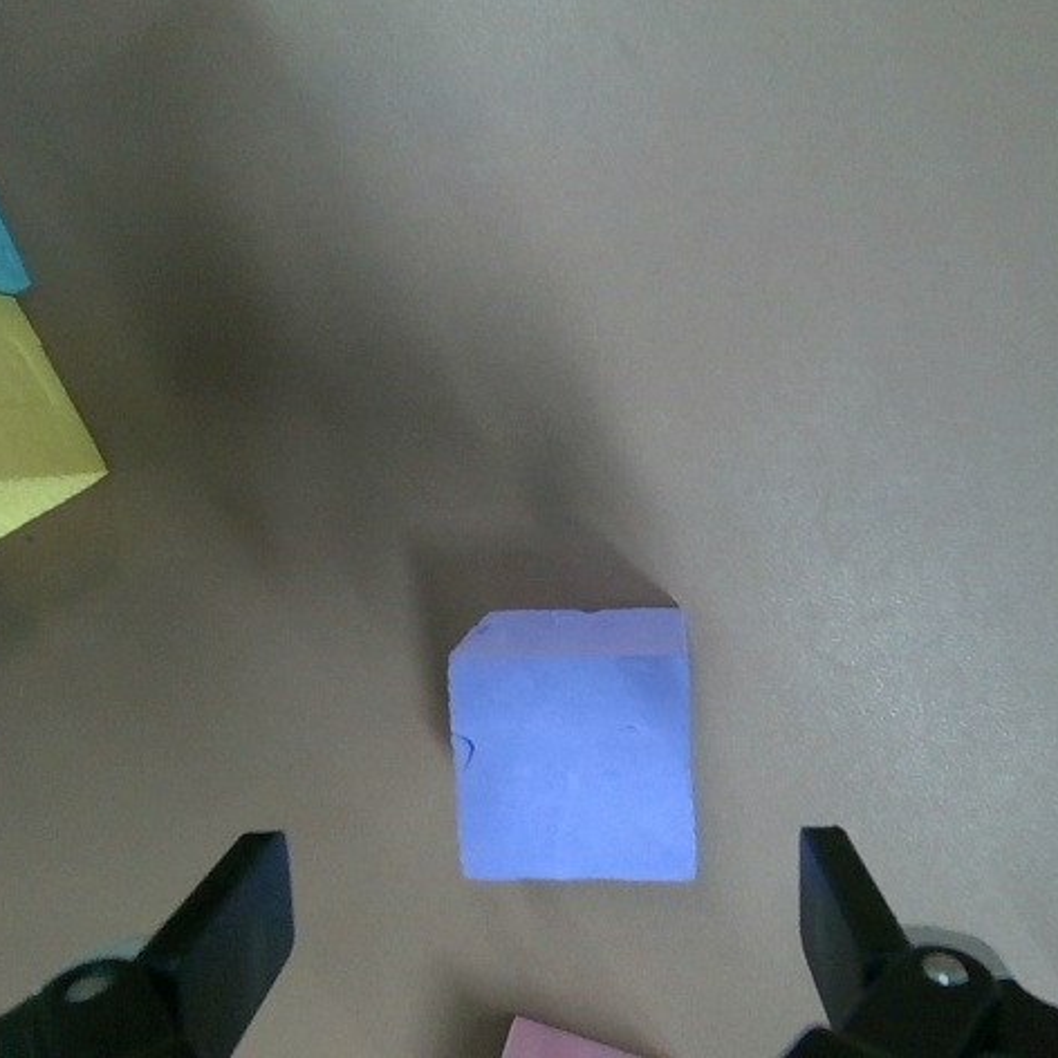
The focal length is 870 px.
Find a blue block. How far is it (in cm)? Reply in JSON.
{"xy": [565, 700], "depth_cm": 21.5}
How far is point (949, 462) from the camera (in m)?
0.26
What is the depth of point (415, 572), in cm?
26.9
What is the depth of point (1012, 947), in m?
0.27
